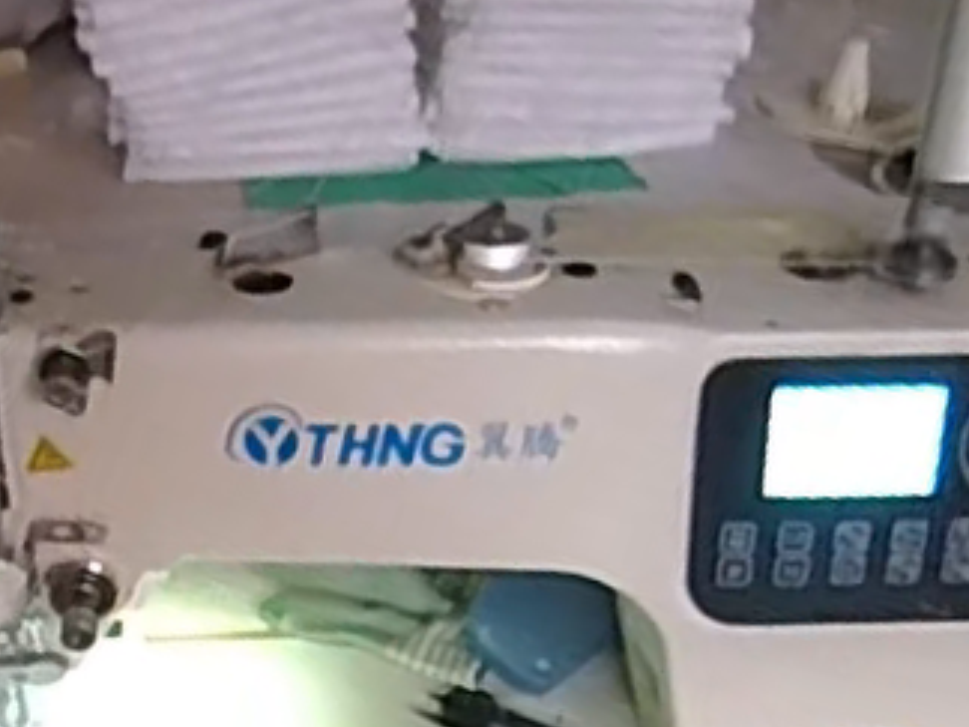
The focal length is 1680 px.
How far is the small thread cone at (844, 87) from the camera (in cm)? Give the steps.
Opposite edges: (861, 32), (836, 129)
Real span ≈ 6.6 cm
Span in pixels = √((861 - 836)² + (129 - 32)²) = 100 px
Depth = focal length · real span / span in pixels = 1680 · 6.6 / 100 = 110.9 cm
